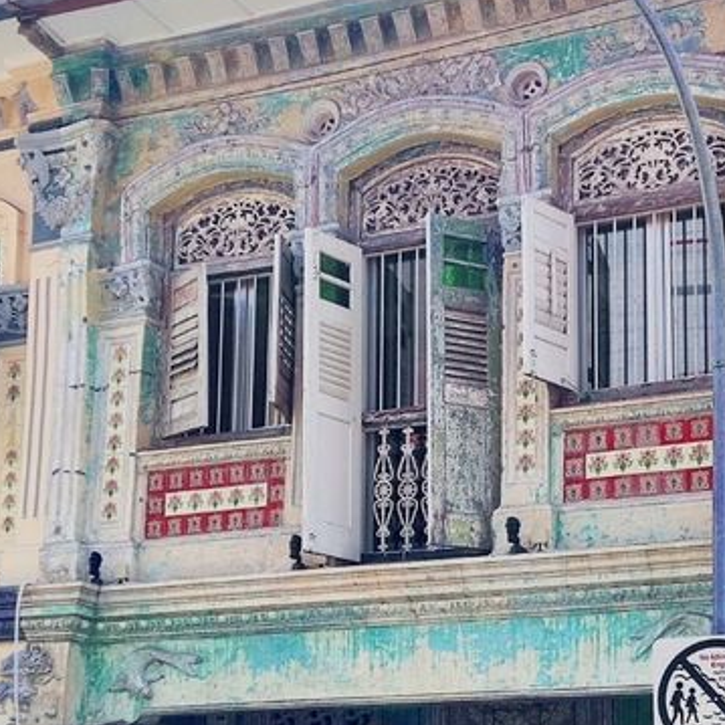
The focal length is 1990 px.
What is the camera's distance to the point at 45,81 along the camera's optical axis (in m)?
15.1

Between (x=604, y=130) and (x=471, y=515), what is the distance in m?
2.72

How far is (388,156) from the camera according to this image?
545 inches

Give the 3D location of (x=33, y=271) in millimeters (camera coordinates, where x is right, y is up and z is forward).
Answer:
(-2432, 670, 14759)

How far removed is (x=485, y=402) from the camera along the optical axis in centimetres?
1294

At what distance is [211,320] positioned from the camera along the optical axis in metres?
14.2

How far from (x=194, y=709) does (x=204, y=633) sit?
0.52 meters

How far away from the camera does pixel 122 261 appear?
1445cm

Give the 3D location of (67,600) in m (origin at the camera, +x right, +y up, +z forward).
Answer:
(-2.02, -1.63, 13.61)

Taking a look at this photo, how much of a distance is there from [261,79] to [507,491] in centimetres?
373

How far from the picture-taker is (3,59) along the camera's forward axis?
1528 cm

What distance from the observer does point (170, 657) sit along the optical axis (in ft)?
44.0

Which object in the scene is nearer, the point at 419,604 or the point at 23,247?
the point at 419,604

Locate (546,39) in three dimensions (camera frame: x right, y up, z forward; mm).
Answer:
(1231, 2162, 13338)

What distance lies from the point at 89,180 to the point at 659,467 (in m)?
4.92

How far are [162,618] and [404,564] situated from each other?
6.34 ft

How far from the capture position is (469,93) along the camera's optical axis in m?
13.5

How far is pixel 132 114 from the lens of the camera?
14.8m

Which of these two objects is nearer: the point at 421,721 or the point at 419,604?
the point at 419,604

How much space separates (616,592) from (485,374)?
1.82 meters
